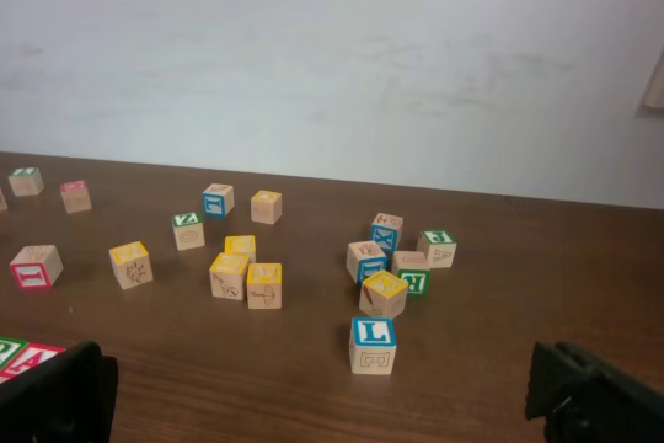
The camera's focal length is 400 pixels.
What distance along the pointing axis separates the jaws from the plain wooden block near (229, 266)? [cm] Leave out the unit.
24.8
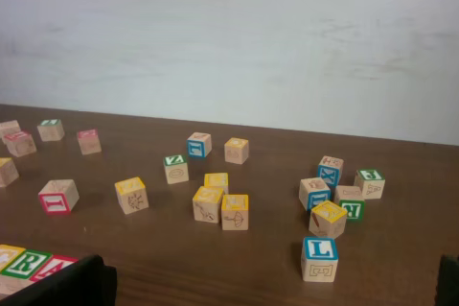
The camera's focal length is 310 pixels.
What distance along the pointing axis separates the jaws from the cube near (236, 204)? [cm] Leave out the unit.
23.6
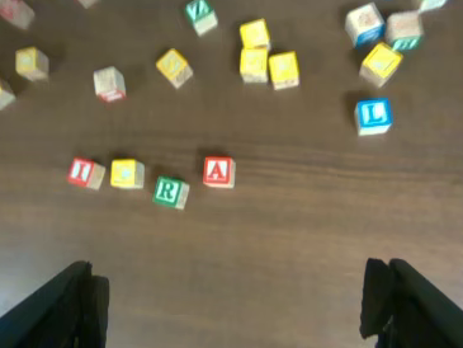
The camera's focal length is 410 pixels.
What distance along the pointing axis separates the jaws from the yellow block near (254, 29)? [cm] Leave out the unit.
43.7
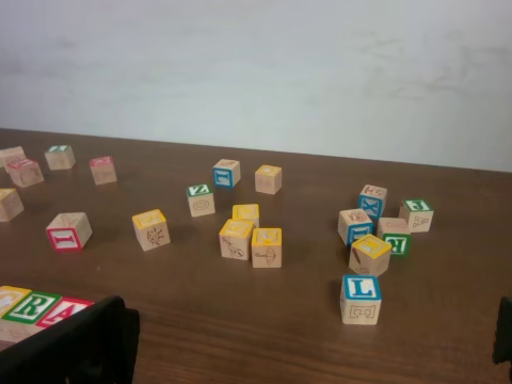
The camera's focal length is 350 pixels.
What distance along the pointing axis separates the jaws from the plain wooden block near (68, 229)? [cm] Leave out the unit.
24.8
